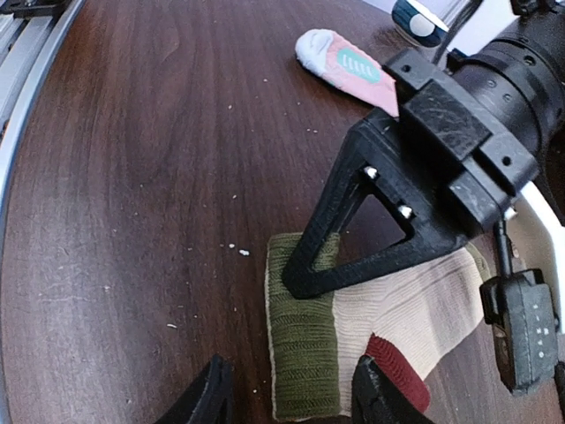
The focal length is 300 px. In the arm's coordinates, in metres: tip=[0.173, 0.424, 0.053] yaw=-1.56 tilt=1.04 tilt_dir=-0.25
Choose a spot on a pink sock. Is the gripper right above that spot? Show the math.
Pink sock: at (324, 52)
Going straight down, the gripper lands at: (257, 373)
Error right in the picture ~ 0.042 m
Error up in the picture ~ 0.255 m
Picture right, in the arm's axes = (cos(yaw), sin(yaw)) = (cos(-1.56), sin(-1.56)) = (0.011, -1.000)
Picture up, in the arm's axes = (-sin(yaw), cos(yaw)) = (1.000, 0.011)
Move = error right * picture right + error up * picture up = 0.042 * (0.011, -1.000) + 0.255 * (1.000, 0.011) = (0.255, -0.039) m
New position = tip + move = (0.173, 0.424) + (0.255, -0.039) = (0.428, 0.385) m
Distance to move = sqrt(0.255**2 + (-0.039)**2) = 0.258 m
Lined up (within 0.02 m)? 0.258 >= 0.02, so no
